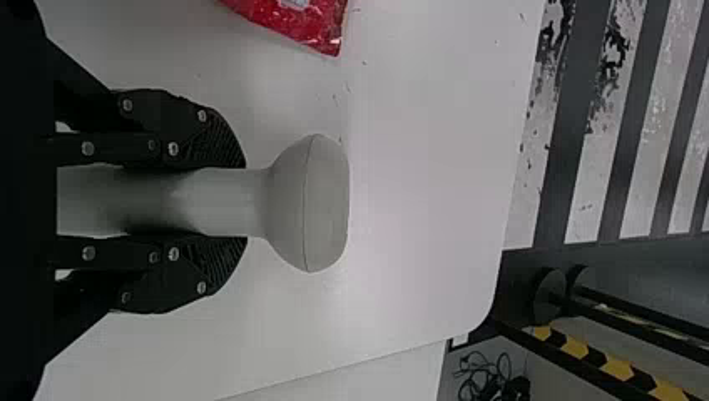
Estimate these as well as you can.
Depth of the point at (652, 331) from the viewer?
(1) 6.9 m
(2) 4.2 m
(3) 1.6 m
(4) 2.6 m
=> (3) 1.6 m
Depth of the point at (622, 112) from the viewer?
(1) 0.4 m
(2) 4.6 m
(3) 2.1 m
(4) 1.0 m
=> (3) 2.1 m
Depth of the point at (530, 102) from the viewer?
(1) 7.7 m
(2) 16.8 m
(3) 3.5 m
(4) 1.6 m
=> (4) 1.6 m
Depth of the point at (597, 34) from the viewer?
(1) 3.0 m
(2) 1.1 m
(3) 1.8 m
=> (3) 1.8 m
